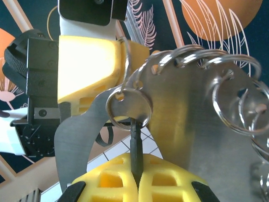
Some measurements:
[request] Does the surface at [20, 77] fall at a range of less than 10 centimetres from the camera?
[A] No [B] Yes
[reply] A
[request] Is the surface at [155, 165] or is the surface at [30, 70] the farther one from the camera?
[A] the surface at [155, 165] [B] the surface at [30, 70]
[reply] B
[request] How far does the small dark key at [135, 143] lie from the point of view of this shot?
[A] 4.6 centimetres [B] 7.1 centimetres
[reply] B
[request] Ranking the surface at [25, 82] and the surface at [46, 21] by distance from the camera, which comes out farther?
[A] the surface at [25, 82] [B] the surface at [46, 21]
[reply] B
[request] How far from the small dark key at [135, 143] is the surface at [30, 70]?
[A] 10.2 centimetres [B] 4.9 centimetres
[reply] A
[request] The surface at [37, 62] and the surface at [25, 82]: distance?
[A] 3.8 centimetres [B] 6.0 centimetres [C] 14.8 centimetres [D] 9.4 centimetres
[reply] D
